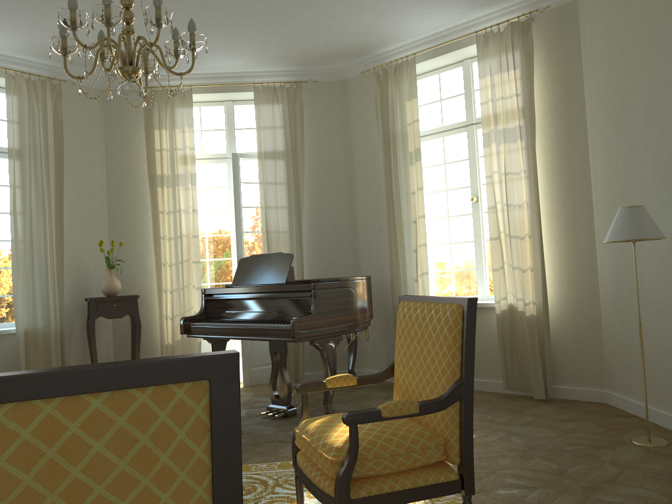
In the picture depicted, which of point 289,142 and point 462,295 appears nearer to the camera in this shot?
point 462,295

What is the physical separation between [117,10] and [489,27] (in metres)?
3.91

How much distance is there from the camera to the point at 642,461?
3460 millimetres

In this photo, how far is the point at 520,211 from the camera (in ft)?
17.1

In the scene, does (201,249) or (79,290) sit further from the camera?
(201,249)

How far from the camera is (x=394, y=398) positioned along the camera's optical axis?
2832mm

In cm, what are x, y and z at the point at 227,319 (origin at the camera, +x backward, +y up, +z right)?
(-520, -61, -97)

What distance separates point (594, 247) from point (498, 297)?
0.93 metres

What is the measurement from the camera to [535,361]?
514cm

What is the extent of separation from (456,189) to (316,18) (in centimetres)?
226

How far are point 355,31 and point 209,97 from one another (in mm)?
2079

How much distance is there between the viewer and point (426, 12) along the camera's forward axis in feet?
17.8

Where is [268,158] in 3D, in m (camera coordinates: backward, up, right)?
(-6.57, 1.06, -0.77)

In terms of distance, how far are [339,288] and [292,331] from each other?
0.60 m

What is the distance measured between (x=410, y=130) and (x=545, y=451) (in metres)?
3.42

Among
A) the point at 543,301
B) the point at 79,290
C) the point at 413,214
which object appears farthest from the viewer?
the point at 79,290

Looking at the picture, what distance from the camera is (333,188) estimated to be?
6.79 metres

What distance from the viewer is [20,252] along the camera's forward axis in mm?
5754

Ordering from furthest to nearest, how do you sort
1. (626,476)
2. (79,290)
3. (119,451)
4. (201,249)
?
(201,249) > (79,290) > (626,476) > (119,451)

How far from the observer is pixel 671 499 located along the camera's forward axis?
9.50 feet

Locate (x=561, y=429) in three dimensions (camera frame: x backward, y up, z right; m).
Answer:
(-4.22, -1.29, 1.64)

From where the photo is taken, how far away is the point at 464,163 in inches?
243

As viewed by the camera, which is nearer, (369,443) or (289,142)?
(369,443)
